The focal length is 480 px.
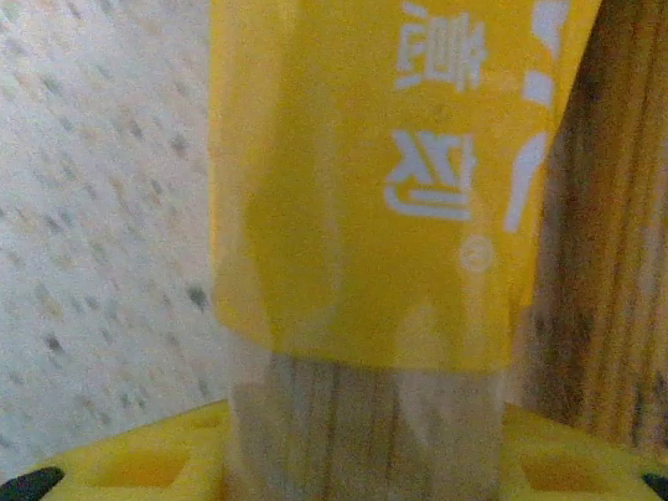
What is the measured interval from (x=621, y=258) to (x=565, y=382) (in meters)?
0.028

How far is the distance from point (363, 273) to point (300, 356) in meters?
0.013

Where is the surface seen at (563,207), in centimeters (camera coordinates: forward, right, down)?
(9.9, 4.8, -0.9)

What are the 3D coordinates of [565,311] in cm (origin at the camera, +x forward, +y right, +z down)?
(9.8, 4.7, 1.3)

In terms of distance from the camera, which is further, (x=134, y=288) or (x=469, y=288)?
(x=134, y=288)

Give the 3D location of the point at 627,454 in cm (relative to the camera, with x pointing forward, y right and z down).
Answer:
(6.5, 4.0, 2.8)

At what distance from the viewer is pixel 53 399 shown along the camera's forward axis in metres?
0.092

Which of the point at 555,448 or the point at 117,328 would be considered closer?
the point at 555,448

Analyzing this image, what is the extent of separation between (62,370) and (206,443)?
0.132 feet

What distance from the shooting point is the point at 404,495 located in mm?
60

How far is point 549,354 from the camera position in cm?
10.2

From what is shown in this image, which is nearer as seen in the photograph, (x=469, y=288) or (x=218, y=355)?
(x=469, y=288)

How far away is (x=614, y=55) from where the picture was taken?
87 millimetres

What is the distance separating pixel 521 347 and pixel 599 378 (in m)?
0.018

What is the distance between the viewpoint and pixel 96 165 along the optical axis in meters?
0.089

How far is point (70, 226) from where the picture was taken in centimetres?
8.9

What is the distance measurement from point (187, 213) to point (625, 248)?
0.265 ft

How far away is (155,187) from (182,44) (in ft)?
0.089

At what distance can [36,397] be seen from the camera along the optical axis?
0.092 meters

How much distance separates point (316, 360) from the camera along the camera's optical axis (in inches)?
2.38

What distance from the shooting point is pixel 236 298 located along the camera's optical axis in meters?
0.065
